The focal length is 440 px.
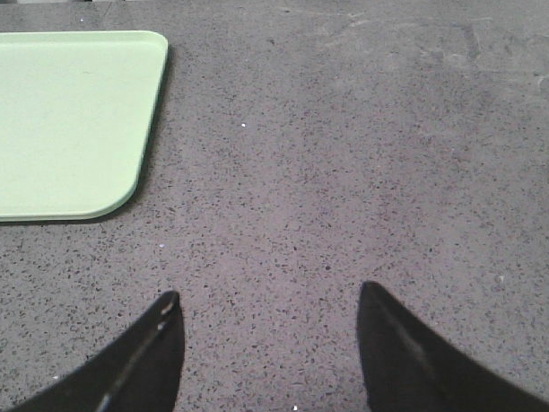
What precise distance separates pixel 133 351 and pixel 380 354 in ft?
0.166

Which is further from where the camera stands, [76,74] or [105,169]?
[76,74]

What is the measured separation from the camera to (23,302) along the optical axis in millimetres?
283

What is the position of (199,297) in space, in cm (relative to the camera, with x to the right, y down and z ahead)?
(-4.8, 5.9, 28.5)

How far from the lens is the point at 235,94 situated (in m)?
0.432

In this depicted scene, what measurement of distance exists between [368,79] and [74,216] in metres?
0.304

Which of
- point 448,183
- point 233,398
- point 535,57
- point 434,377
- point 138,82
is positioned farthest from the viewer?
point 535,57

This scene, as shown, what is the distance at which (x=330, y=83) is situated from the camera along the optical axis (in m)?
0.444

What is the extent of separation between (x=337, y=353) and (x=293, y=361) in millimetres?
26

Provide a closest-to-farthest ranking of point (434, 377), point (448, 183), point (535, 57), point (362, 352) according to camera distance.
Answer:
point (434, 377), point (362, 352), point (448, 183), point (535, 57)

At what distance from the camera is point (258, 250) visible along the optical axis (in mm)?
309

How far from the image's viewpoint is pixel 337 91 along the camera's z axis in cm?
43.5

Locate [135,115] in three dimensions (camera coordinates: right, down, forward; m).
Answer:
(-0.128, -0.084, 0.405)

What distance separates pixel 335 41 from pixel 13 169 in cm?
35.1

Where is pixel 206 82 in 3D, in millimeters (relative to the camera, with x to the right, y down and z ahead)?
(-69, -126, 447)

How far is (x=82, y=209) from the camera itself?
315mm

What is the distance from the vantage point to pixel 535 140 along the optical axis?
38.6 centimetres

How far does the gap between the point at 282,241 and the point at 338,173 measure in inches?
3.28

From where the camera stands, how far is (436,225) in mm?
324

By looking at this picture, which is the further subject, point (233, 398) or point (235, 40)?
point (235, 40)

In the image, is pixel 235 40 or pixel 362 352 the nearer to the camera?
pixel 362 352

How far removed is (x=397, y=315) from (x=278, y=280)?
0.202m

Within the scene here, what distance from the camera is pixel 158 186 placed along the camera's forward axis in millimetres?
350
